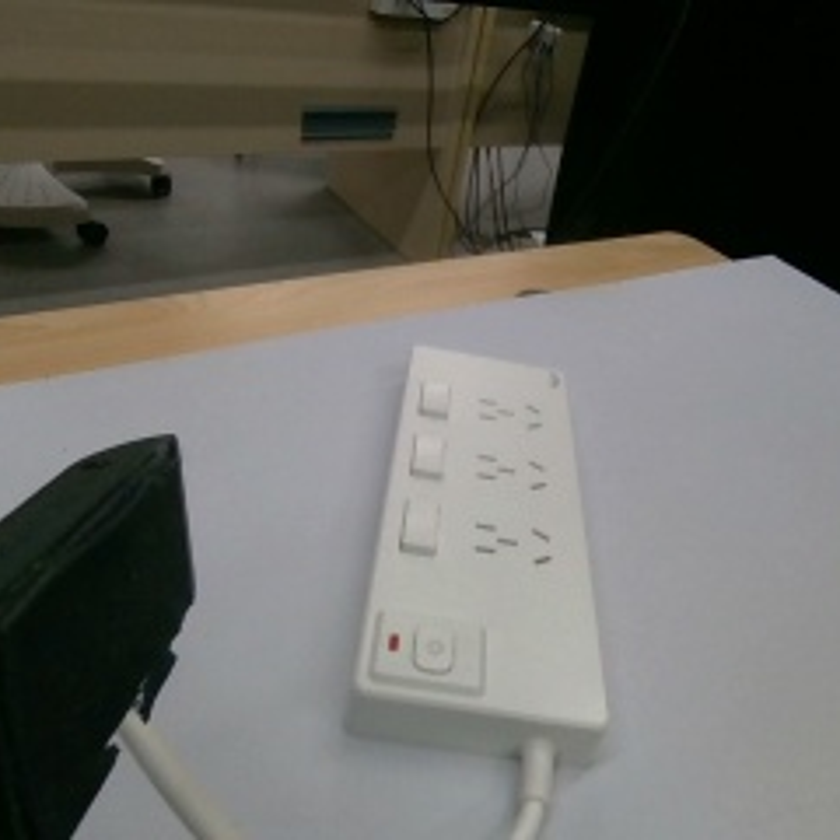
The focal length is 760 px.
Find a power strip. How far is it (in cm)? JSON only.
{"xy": [477, 677], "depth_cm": 25.2}
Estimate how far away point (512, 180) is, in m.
1.971
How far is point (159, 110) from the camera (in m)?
1.361
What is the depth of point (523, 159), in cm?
191.8
